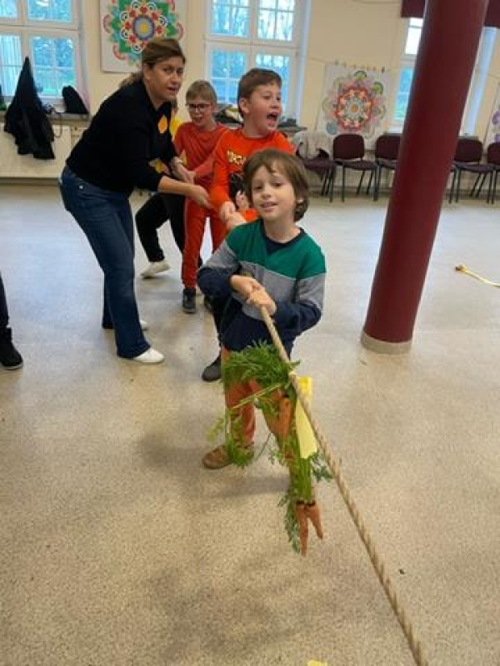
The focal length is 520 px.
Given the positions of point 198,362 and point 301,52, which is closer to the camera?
point 198,362

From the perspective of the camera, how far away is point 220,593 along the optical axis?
1.46 meters

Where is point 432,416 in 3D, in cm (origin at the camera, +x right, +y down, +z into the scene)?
(82, 38, 234)

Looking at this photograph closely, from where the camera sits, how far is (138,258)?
4.05 meters

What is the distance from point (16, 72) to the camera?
19.9ft

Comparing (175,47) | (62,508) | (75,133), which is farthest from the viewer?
(75,133)

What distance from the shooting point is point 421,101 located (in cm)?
241

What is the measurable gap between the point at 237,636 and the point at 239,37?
264 inches

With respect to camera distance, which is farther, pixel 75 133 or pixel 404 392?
pixel 75 133

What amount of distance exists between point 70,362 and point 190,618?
1527 millimetres

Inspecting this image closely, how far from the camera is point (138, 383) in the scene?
2.45 metres

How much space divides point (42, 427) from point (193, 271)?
1.41 m

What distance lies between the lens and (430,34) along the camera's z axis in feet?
7.61

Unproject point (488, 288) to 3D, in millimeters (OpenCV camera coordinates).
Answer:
(1815, -339, 3963)

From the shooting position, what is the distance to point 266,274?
1543 mm

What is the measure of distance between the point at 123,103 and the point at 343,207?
4.74m

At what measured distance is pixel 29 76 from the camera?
216 inches

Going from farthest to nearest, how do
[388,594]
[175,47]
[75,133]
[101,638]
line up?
[75,133], [175,47], [101,638], [388,594]

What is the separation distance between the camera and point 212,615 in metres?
1.40

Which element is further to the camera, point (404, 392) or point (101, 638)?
point (404, 392)

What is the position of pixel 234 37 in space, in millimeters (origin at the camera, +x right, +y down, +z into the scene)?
(-188, -3606, 6363)

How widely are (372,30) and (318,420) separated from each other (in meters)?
5.97

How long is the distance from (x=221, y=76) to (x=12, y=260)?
4.06 meters
